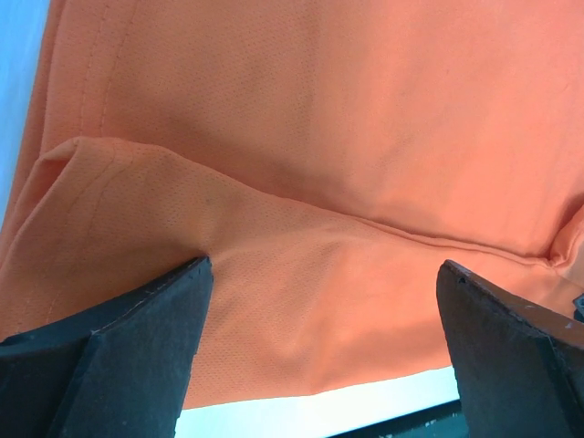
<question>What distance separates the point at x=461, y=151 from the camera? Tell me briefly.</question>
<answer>Roughly 0.203 meters from the viewpoint.</answer>
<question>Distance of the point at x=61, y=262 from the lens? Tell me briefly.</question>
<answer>Estimated at 0.116 meters.</answer>
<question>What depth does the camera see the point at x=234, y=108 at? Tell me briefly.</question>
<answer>The point at x=234, y=108 sits about 0.131 meters away.</answer>
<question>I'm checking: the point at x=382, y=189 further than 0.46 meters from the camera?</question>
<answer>No</answer>
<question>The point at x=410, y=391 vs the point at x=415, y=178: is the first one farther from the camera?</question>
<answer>Yes</answer>
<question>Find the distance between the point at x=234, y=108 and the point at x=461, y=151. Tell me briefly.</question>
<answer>Straight line: 0.131 meters.</answer>
